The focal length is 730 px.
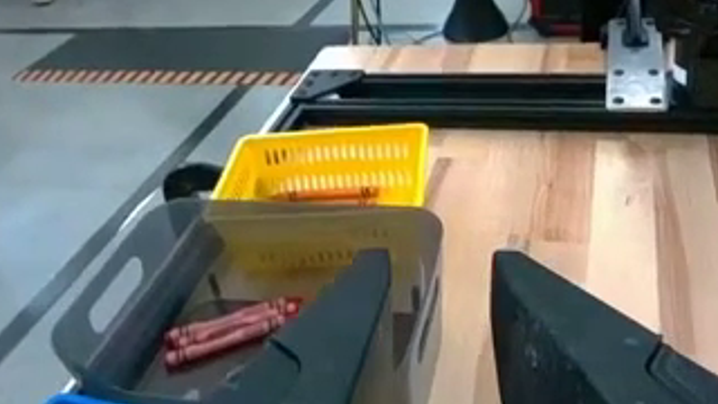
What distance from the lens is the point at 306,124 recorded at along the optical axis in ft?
2.282

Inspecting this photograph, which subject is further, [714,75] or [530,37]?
[530,37]

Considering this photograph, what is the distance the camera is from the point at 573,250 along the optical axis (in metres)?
0.501

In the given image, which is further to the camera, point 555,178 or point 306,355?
point 555,178

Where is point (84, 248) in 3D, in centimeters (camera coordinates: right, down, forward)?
(-77.9, 12.8, 209.2)

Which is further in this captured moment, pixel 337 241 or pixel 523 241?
pixel 523 241

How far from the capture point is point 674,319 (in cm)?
43.7

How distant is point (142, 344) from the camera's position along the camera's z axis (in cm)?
46.4

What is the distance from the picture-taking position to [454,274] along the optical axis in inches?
19.79

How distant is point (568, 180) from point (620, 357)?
20.29 inches

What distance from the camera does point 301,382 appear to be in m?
0.067

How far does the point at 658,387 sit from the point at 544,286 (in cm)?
2.7

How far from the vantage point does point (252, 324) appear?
478 millimetres

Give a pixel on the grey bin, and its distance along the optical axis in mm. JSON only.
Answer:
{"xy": [238, 295], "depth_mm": 515}

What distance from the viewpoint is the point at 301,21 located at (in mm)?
3262

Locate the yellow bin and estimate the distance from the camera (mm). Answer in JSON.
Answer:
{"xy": [321, 167], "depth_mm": 592}

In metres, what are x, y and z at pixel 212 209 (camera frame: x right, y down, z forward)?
(-0.100, 0.005, 0.500)

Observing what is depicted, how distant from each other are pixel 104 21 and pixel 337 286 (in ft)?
12.814
